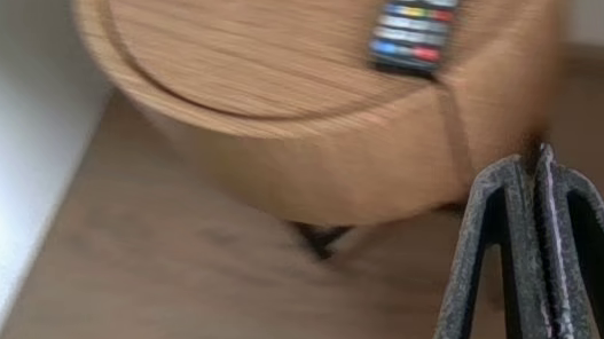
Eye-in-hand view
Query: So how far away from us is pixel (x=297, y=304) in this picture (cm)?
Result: Somewhere near 105.9 cm.
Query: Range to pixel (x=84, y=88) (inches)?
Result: 51.1 in.
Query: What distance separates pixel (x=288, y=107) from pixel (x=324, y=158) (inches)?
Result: Close to 1.8 in.
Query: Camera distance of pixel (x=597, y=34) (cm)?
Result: Roughly 101.9 cm.
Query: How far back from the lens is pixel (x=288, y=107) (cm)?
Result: 54.1 cm or so.
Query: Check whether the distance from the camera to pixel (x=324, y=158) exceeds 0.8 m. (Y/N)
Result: N
